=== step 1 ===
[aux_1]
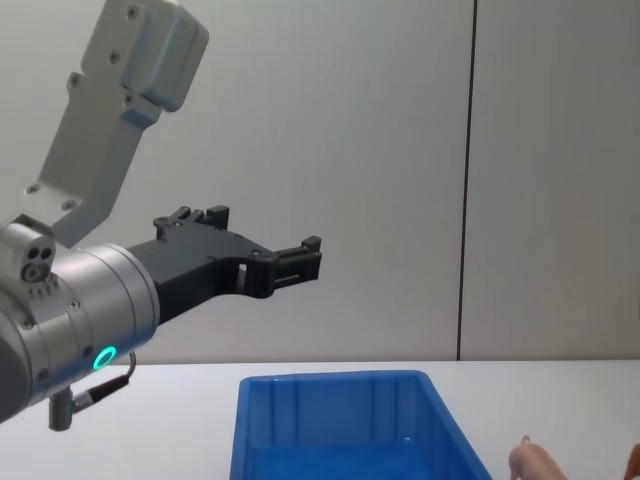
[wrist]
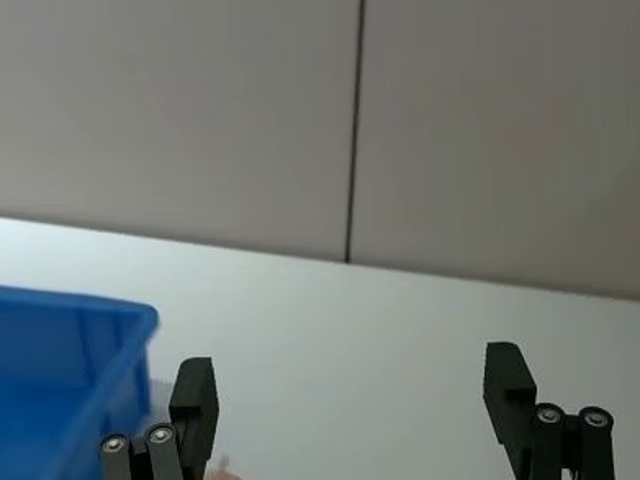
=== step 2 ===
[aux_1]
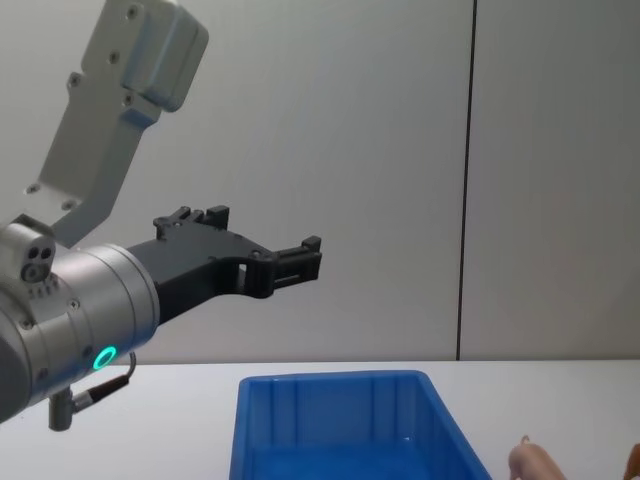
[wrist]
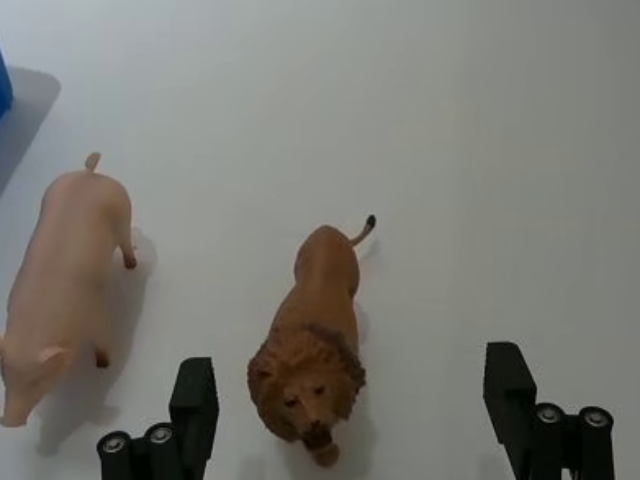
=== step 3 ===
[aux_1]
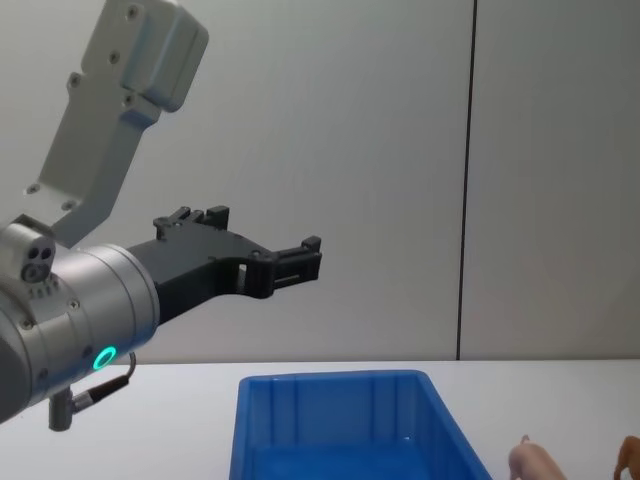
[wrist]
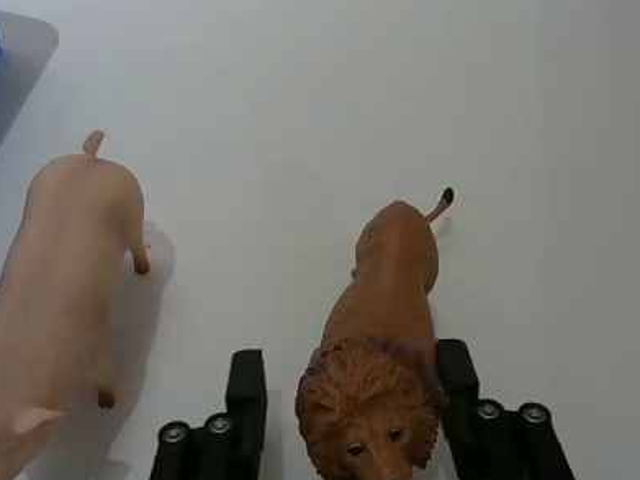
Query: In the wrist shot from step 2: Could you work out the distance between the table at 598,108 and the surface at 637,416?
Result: Approximately 18.6 cm.
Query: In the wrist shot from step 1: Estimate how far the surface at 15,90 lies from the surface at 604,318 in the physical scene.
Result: Approximately 56.1 cm.
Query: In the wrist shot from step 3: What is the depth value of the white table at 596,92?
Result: It's 28.2 cm away.
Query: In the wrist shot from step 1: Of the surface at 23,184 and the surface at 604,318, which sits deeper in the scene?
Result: My answer is the surface at 23,184.
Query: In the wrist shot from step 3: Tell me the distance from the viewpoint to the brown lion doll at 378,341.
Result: I'd say 15.0 cm.
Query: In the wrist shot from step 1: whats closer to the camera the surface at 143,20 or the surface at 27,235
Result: The nearer one is the surface at 143,20.
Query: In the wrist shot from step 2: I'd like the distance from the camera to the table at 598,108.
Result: Around 35.8 cm.
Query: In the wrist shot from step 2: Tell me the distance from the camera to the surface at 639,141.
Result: Depth: 34.4 cm.
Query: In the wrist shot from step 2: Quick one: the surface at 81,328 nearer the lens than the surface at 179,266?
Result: Yep
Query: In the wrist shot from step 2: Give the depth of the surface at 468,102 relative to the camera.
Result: 35.3 cm or so.
